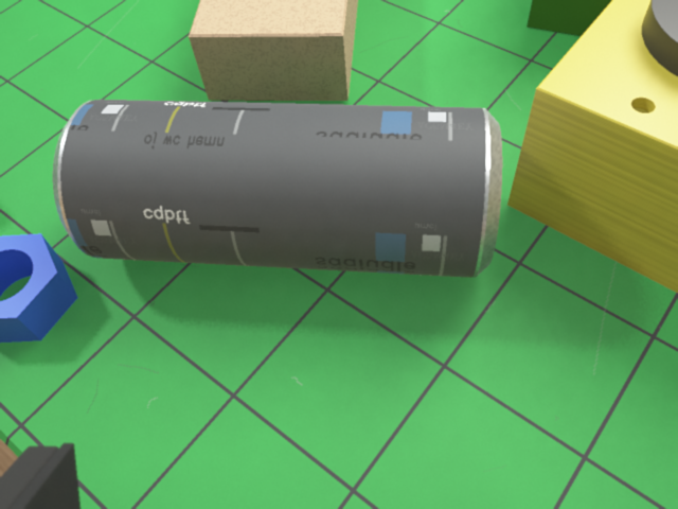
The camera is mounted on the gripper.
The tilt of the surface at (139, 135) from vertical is 81 deg.
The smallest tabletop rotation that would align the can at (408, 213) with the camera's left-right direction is 6 deg.
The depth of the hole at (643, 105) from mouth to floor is 0.4 cm.
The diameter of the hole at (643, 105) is 0.7 cm.
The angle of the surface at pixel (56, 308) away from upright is 0 deg.
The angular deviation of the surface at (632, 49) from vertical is 90 deg.
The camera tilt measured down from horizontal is 56 deg.
